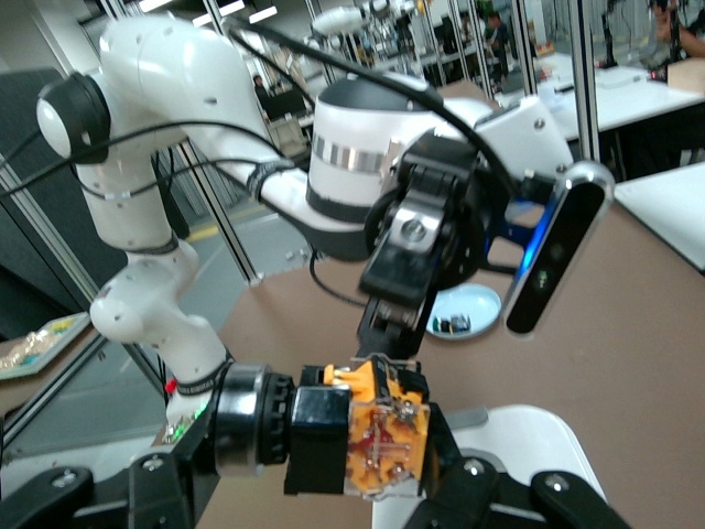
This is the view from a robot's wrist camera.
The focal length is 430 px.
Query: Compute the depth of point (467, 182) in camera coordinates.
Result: 246 mm
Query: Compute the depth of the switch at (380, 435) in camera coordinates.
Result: 129 mm
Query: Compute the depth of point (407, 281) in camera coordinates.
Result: 233 mm
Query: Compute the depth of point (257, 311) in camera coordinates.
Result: 1340 mm
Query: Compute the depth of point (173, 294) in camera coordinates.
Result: 759 mm
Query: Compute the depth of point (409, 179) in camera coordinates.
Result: 256 mm
